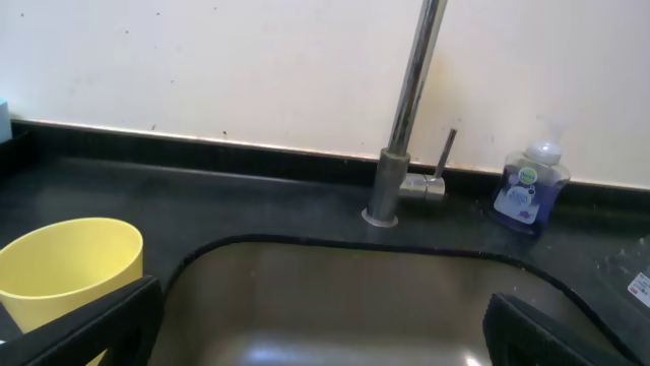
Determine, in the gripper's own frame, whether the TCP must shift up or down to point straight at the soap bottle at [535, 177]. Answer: down
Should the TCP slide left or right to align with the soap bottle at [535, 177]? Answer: right
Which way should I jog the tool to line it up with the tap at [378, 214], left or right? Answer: right
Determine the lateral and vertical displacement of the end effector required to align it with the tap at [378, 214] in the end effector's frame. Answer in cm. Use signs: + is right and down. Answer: [6.3, 15.1]
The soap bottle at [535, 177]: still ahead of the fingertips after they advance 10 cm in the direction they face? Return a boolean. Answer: True
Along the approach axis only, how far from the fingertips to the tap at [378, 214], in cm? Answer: 28.1
